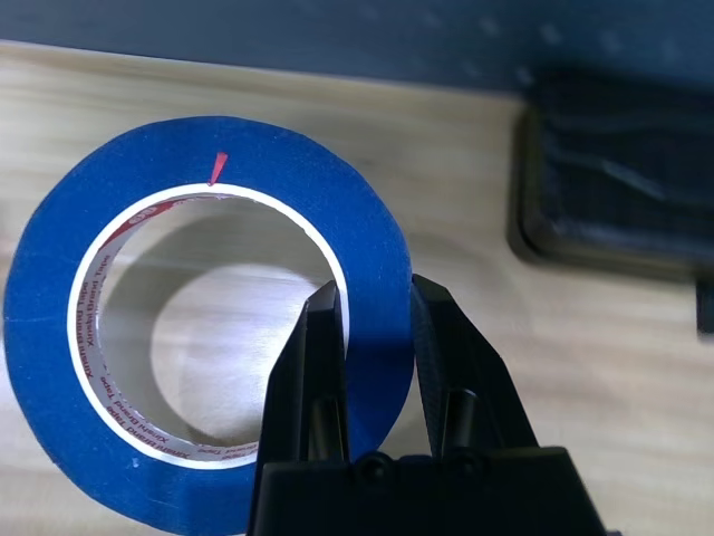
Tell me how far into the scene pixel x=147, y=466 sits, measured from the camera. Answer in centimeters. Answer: 12.2 cm
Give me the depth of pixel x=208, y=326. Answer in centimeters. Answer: 18.4 cm
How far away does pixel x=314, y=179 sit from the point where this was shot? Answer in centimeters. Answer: 12.6 cm
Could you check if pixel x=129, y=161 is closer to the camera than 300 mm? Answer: yes
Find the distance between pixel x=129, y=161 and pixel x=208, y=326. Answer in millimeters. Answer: 82 mm
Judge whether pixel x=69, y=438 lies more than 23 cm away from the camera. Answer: no
